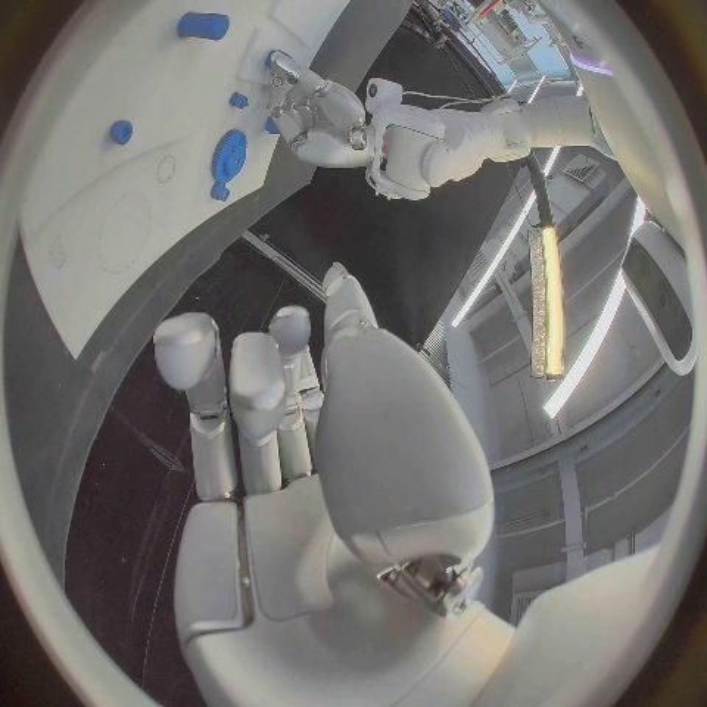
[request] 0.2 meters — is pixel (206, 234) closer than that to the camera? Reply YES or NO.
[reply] NO
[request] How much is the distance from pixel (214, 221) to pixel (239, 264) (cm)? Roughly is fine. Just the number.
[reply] 58
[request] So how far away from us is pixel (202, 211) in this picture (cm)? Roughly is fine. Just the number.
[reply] 21
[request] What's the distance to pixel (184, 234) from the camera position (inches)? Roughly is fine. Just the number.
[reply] 8
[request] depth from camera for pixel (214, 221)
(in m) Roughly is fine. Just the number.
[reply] 0.26
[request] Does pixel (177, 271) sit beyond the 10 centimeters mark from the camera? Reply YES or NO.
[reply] YES
